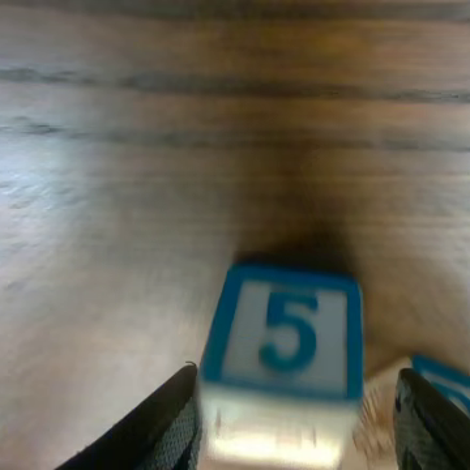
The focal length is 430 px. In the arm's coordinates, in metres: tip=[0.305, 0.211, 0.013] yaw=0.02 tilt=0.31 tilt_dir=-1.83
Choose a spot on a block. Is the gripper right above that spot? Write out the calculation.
Block: at (281, 380)
Going straight down, the gripper lands at: (295, 388)
Error right in the image ~ -0.002 m
Error up in the image ~ 0.020 m
Image right, in the arm's axes = (cos(yaw), sin(yaw)) = (cos(0.02), sin(0.02)) = (1.000, 0.020)
Image up, in the arm's axes = (-sin(yaw), cos(yaw)) = (-0.020, 1.000)
Move = error right * image right + error up * image up = -0.002 * (1.000, 0.020) + 0.020 * (-0.020, 1.000) = (-0.002, 0.020) m
New position = tip + move = (0.305, 0.211) + (-0.002, 0.020) = (0.303, 0.231) m
Distance to move = sqrt((-0.002)**2 + 0.020**2) = 0.02010 m
Lined up (within 0.02 m)? 0.02010 >= 0.02, so no
